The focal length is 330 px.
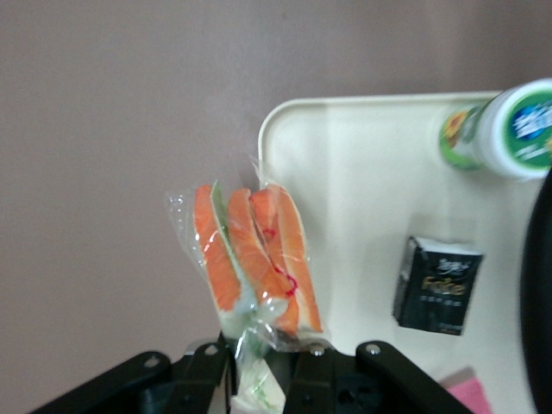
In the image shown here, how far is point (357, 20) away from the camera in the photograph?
258 millimetres

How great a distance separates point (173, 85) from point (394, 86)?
0.181 m

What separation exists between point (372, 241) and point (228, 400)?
0.656 feet

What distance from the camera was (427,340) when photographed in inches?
11.58

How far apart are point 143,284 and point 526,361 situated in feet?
0.994

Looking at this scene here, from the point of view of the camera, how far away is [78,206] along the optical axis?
299 mm

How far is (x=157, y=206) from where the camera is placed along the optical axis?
29.4 cm

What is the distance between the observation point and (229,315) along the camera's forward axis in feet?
0.381

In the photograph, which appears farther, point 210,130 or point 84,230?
point 84,230

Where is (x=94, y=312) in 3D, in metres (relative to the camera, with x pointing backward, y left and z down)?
(-0.315, 0.177, 0.101)

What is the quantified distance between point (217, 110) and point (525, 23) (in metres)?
0.247

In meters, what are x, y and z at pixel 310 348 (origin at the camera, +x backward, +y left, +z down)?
(-0.107, -0.010, 0.046)

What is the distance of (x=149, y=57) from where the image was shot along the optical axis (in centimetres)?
27.4

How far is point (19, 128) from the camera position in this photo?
291 mm

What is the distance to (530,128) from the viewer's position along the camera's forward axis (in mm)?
183

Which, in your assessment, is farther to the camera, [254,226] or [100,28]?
[100,28]

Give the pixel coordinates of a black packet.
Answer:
[438, 285]

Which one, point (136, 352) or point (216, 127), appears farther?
point (136, 352)
